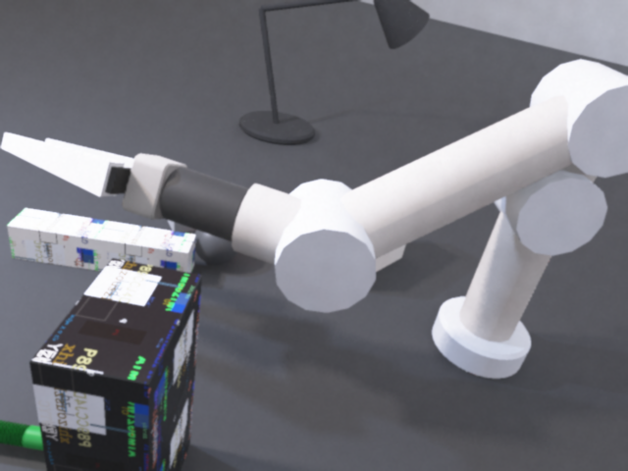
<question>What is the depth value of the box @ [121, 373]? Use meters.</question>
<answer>0.25 metres.</answer>
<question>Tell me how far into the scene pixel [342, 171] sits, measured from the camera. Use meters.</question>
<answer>0.95 metres.</answer>
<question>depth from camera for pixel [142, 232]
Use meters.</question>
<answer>0.58 metres.</answer>
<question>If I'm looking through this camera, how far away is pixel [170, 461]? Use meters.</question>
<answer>0.34 metres.</answer>
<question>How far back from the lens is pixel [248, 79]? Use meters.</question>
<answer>1.38 metres.</answer>
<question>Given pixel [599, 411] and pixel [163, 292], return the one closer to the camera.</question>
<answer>Pixel [163, 292].</answer>
